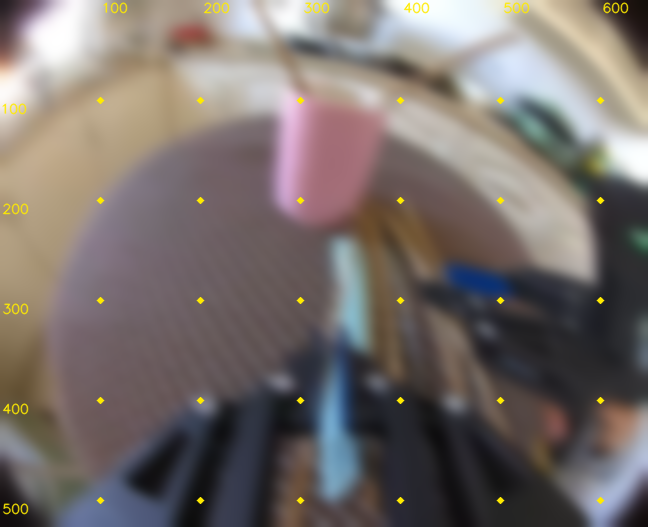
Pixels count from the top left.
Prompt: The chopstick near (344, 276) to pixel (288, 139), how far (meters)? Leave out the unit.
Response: 0.110

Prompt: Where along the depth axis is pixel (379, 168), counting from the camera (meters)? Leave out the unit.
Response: 0.298

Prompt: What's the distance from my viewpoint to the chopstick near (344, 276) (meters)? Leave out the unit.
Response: 0.176

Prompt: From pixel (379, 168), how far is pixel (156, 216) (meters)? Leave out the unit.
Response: 0.264

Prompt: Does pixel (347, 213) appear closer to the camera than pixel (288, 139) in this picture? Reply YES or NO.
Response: NO.

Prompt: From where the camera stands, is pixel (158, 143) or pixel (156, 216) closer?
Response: pixel (156, 216)

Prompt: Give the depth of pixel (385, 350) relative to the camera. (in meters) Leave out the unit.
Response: 0.158

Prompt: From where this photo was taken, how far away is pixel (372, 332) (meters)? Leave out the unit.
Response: 0.162

